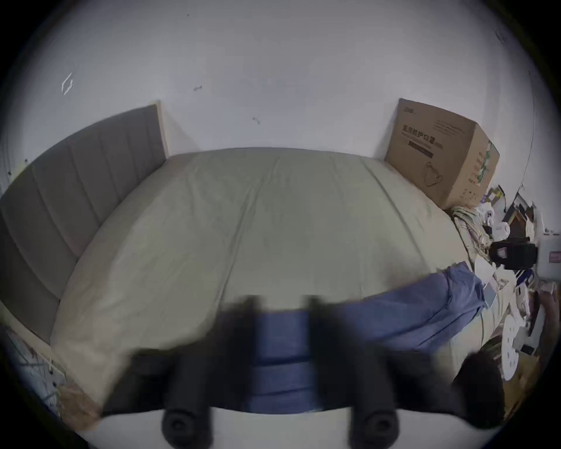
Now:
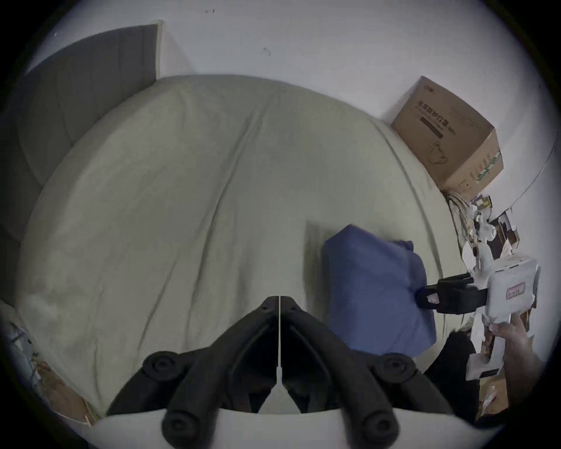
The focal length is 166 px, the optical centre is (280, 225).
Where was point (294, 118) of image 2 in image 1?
[285, 190]
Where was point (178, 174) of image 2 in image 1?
[195, 262]
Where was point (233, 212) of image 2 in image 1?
[235, 291]
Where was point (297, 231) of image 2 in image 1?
[283, 300]
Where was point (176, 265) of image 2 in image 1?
[198, 329]
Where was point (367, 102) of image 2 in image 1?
[356, 144]
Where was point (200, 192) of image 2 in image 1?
[211, 277]
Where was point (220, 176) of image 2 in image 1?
[225, 263]
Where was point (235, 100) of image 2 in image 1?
[235, 182]
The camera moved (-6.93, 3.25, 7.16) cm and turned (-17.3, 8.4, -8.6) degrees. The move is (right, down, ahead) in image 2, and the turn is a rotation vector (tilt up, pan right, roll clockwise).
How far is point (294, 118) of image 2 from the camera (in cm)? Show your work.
Match in image 1: (285, 190)
Lens distortion: too large to triangulate
Depth by eye ≈ 40.3 cm
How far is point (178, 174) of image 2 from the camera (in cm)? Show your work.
Match in image 1: (195, 262)
Lens distortion: too large to triangulate
Depth by eye ≈ 20.9 cm
